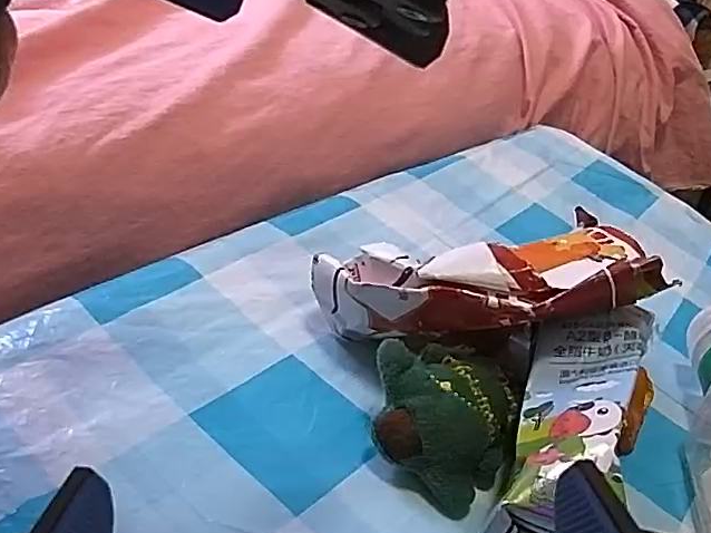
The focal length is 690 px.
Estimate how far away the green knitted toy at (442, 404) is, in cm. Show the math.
Physical size ≈ 5.2 cm
Endpoints: (423, 488), (455, 351)
Apparent size = √((455 − 423)² + (488 − 351)²) = 141 px
Depth = focal length × physical size / apparent size = 690 × 5.2 / 141 = 25.4 cm
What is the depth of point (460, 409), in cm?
23.7
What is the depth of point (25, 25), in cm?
34.5
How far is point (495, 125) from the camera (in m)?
0.502
